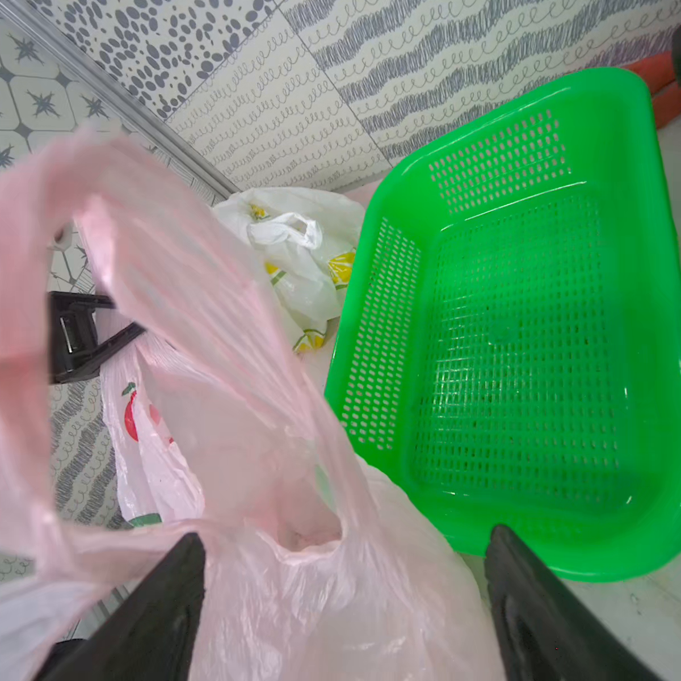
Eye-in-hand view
(1) teleop check: sideways distance from claw to the white bag at pixel [298, 225]? In mm, please. Format: JSON Count right as positive.
Solution: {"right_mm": -49}
(2) Quick check: fingertips to the white bag at pixel [298, 225], along the approach axis, how far? In mm, please. Format: JSON
Solution: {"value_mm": 352}
